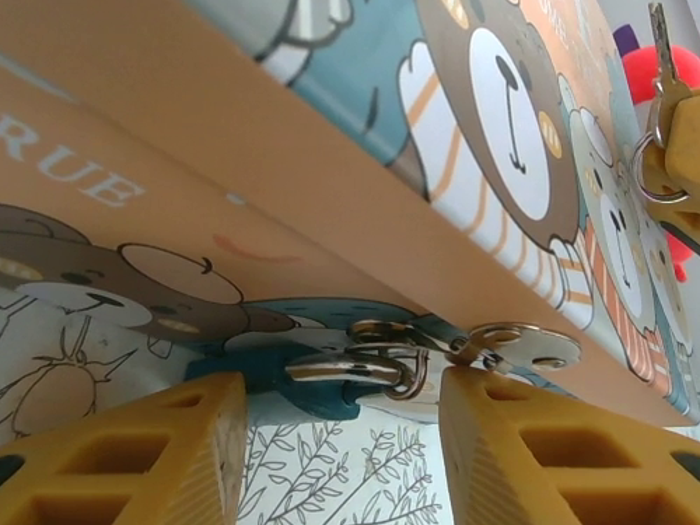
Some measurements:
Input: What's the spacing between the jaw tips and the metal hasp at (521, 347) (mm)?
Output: about 33 mm
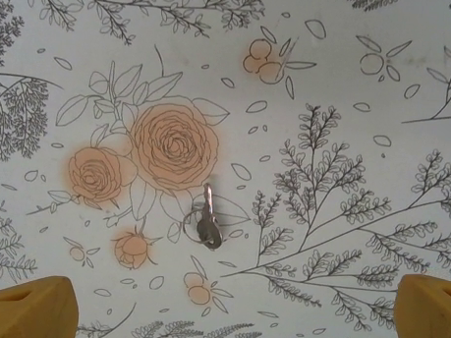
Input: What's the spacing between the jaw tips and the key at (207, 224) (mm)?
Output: about 75 mm
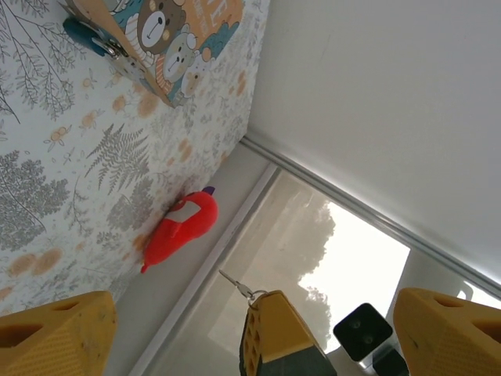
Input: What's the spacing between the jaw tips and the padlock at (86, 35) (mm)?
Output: about 242 mm
